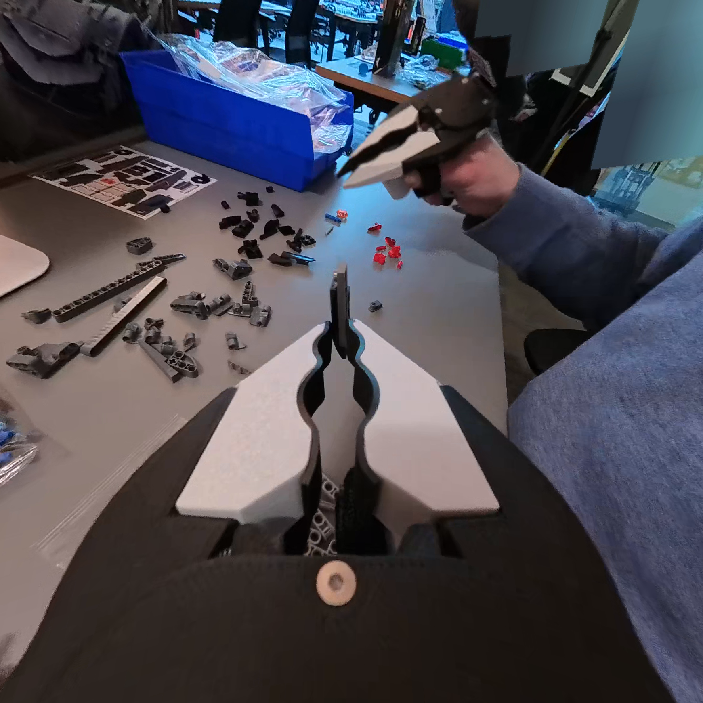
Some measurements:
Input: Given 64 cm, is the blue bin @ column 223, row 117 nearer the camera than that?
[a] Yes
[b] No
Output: a
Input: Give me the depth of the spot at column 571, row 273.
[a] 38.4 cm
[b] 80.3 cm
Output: a
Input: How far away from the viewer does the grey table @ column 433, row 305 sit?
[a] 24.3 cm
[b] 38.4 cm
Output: b
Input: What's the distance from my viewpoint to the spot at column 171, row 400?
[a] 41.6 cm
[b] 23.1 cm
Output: b
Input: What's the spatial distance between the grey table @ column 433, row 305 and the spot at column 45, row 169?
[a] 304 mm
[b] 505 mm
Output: b
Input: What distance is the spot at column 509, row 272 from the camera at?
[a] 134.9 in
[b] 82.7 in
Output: b
